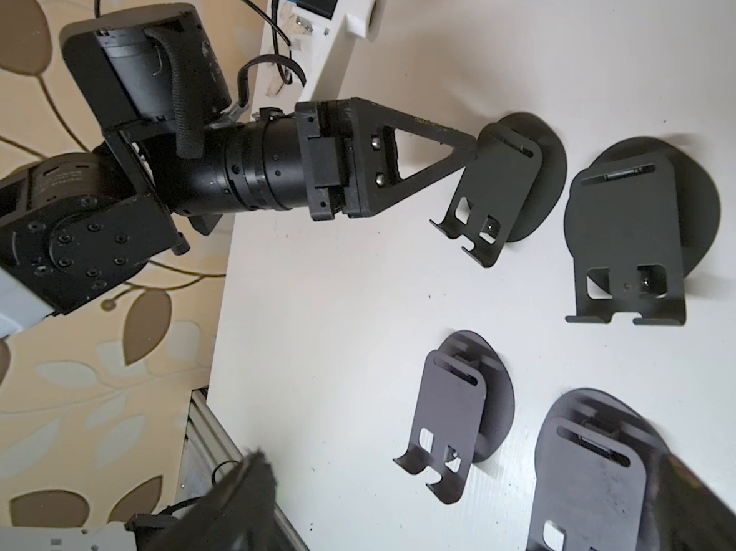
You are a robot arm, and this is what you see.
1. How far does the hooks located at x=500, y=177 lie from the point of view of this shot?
Roughly 27.6 cm.
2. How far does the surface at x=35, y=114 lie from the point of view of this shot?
Roughly 62.7 cm.
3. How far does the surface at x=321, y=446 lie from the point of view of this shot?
Roughly 47.6 cm.
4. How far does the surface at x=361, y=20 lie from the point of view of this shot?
Roughly 27.4 cm.
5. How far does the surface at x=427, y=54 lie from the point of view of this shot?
Roughly 35.7 cm.
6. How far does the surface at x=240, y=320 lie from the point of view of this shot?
Roughly 68.3 cm.
